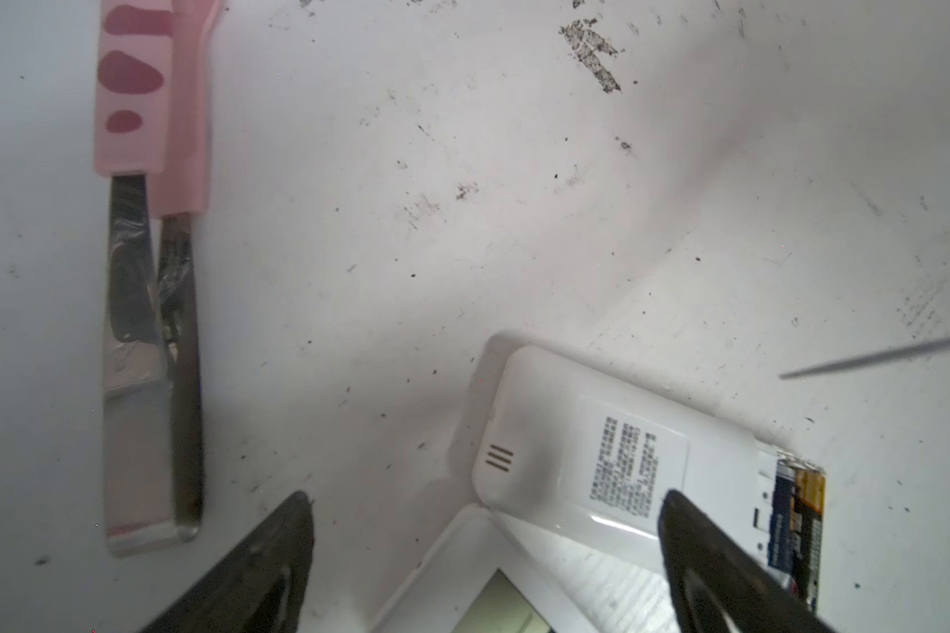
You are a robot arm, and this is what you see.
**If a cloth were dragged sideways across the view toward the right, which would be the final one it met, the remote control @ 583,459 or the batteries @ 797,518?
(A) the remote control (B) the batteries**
(B) the batteries

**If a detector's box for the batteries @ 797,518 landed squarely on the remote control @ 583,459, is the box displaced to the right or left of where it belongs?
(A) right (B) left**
(B) left

